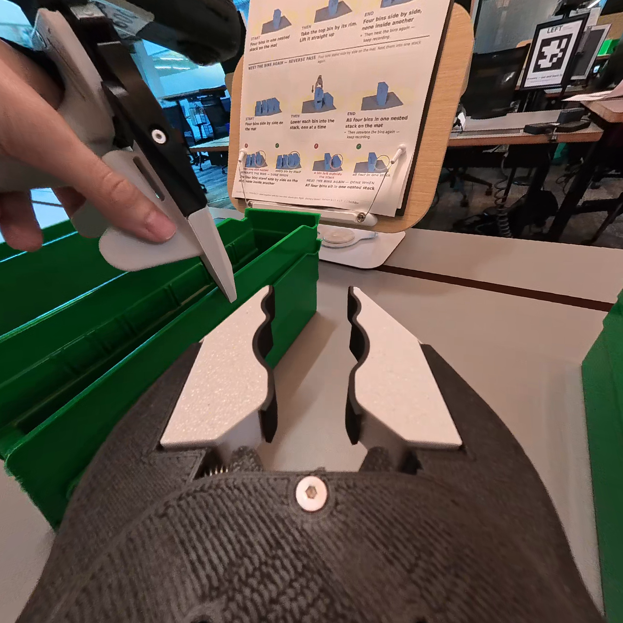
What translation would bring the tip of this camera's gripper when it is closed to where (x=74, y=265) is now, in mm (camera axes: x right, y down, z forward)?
(-388, -61, 275)

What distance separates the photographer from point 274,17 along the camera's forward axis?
0.36 m

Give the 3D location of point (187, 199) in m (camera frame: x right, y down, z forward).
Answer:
(-0.069, -0.062, 0.144)

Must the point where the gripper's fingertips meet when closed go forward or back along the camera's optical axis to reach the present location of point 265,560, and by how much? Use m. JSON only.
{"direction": "back", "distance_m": 0.111}

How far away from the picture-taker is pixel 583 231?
5.851 feet

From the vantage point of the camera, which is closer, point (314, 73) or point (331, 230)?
point (314, 73)

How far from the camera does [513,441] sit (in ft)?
0.20

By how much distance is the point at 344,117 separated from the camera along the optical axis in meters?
0.34

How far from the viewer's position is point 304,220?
0.948 feet

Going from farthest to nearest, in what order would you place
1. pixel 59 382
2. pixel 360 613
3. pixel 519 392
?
pixel 519 392 > pixel 59 382 > pixel 360 613

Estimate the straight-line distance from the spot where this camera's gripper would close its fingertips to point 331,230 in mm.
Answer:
420

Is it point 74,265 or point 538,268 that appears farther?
point 74,265

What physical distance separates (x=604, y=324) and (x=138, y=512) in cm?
33.9

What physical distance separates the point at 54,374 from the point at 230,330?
0.575ft

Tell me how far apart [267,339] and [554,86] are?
8.413ft

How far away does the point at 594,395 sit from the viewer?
0.21 m

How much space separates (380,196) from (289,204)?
0.447 ft

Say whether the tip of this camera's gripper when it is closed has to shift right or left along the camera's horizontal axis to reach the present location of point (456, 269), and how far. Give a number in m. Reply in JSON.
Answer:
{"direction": "right", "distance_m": 0.225}

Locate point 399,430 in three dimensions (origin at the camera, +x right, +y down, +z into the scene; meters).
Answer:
(0.022, 0.029, 0.064)

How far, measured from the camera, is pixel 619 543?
14.4cm

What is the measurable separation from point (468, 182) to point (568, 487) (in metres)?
3.33

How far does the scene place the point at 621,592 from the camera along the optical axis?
13.4 centimetres

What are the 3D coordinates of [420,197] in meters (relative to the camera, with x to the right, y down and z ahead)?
(0.133, -0.139, 0.318)

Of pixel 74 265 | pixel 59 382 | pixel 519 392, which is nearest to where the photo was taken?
pixel 59 382

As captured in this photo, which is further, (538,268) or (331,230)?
(331,230)

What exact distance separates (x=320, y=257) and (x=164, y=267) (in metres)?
0.28

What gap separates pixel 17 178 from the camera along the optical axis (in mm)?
122
